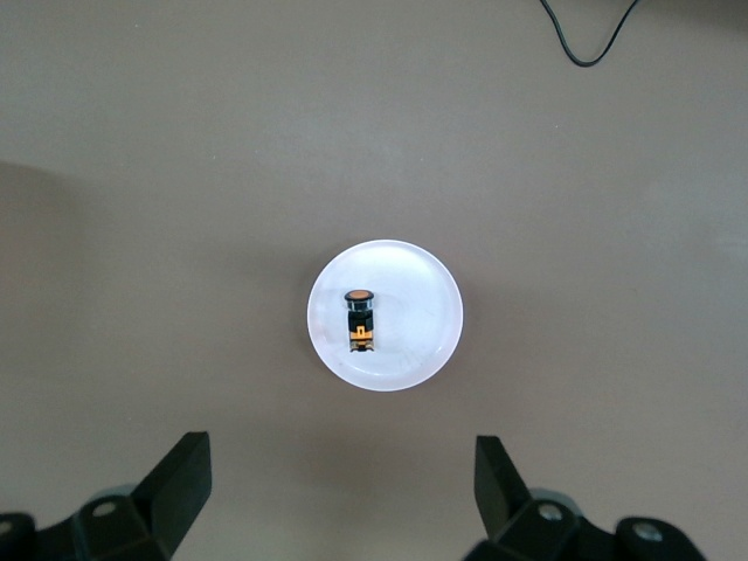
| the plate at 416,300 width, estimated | 19 centimetres. |
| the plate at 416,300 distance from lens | 55 centimetres. |
